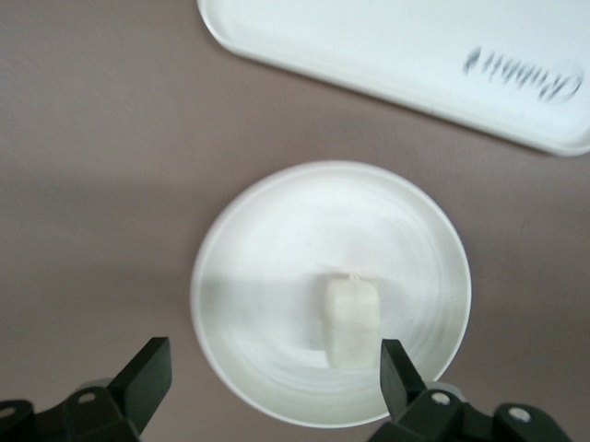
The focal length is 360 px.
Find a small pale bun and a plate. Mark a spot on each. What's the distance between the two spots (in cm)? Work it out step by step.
Small pale bun: pixel (350, 320), depth ≈ 25.4 cm
Plate: pixel (268, 267), depth ≈ 26.6 cm
Gap in the image plane ≈ 7.0 cm
Depth gap = 26.6 - 25.4 = 1.2 cm
Total distance = sqrt(gap in the image plane^2 + depth gap^2) = sqrt(7.0^2 + 1.2^2) = 7.1 cm
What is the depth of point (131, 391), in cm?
11.6
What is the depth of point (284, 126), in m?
0.257
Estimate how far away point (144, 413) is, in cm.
12.5
